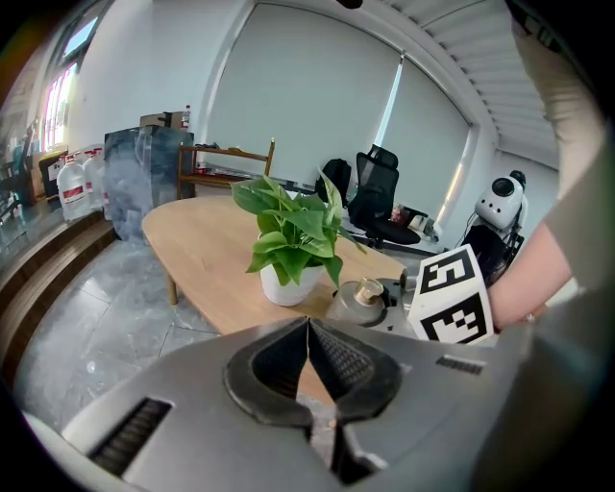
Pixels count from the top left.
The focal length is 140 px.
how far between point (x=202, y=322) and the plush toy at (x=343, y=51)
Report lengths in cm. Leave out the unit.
plush toy not found

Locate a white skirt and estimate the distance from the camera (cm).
not in view

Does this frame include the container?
yes

